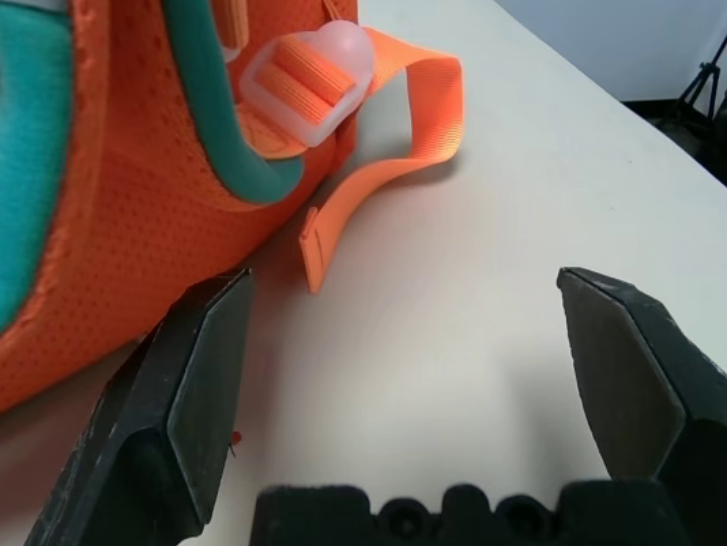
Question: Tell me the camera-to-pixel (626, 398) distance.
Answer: ~0.092 m.

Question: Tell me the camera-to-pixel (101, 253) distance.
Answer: ~0.121 m.

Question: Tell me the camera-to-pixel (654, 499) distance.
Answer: ~0.062 m.

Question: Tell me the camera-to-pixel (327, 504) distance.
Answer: ~0.064 m.

